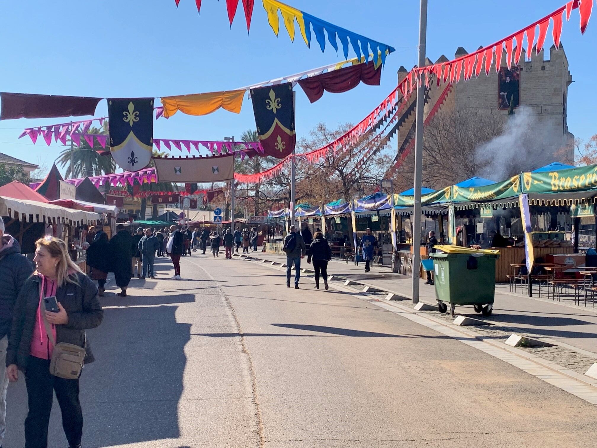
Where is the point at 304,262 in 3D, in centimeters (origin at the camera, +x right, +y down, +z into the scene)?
(30, 202, 3256)

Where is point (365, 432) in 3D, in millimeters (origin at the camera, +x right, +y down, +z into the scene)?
(559, 1728, 5137)

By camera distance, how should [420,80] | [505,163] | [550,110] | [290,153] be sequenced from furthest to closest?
[550,110]
[505,163]
[290,153]
[420,80]

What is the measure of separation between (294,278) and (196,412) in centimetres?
1619

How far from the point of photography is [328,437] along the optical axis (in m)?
4.98

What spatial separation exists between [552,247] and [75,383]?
1691cm

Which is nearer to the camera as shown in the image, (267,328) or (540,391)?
(540,391)

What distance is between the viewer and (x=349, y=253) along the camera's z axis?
3506cm

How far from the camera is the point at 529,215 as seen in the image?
15195 mm

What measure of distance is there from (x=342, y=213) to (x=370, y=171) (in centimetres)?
1554

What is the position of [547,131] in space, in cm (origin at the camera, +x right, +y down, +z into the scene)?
(2568, -952, 6375)

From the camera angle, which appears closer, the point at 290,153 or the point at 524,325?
the point at 524,325

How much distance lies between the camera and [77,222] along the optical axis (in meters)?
18.7

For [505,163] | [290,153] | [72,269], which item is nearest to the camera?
[72,269]

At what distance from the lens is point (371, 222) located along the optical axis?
34312 millimetres

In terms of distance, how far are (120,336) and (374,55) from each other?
7.75 metres

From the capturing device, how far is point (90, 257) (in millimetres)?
14719

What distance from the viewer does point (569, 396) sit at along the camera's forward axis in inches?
257

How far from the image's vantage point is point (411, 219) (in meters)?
31.6

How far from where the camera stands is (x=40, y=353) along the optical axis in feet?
14.0

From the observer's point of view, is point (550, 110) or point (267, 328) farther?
point (550, 110)

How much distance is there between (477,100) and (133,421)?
65584mm

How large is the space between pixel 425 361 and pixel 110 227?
1807 cm
